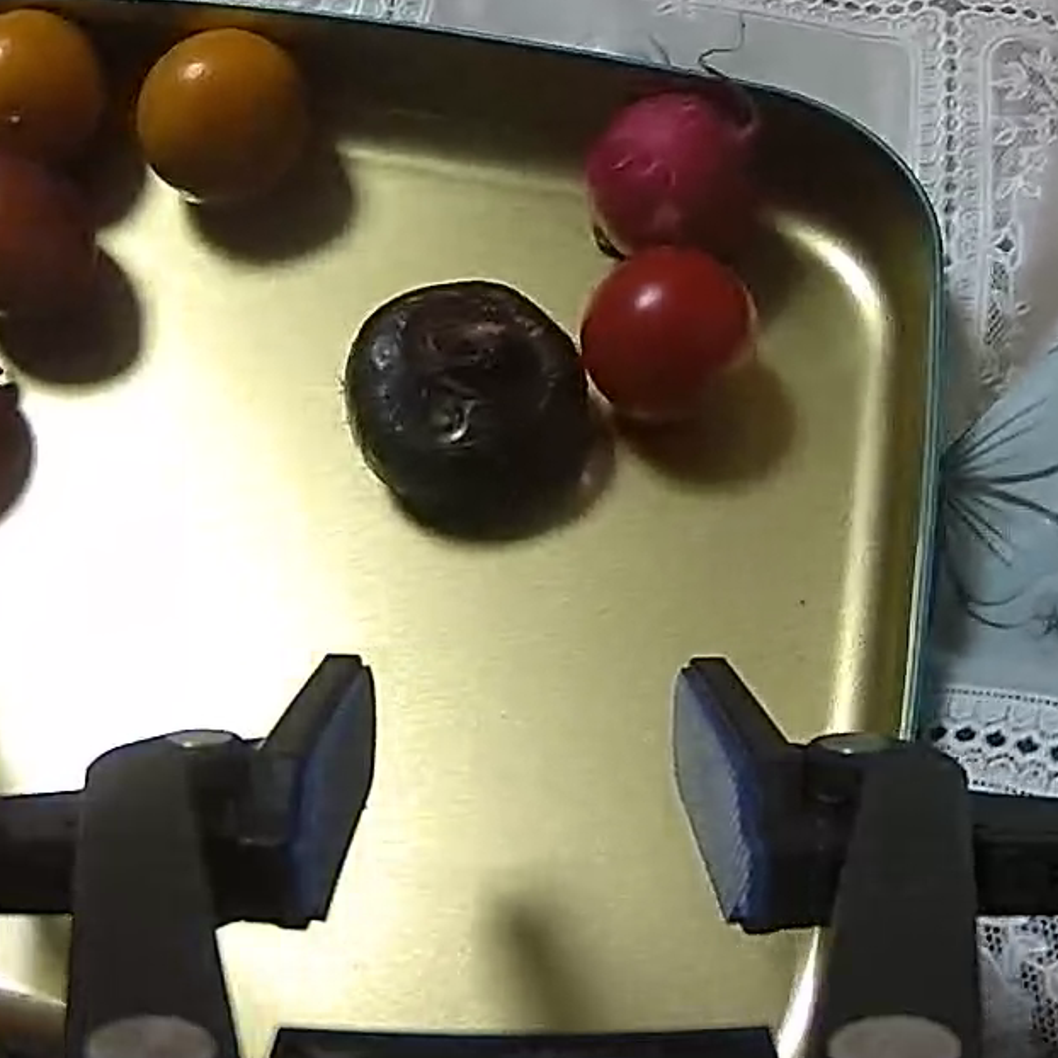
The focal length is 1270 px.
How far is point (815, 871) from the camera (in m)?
0.092
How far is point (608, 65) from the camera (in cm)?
26.0
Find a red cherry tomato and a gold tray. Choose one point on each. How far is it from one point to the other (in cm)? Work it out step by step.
Red cherry tomato: pixel (672, 315), depth ≈ 23.1 cm
Gold tray: pixel (201, 538), depth ≈ 24.3 cm
Difference across the image ≈ 10.0 cm
Depth difference = 24.3 − 23.1 = 1.2 cm
Total distance = √(difference across the image² + depth difference²) = √(10.0² + 1.2²) = 10.1 cm
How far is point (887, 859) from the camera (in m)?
0.077
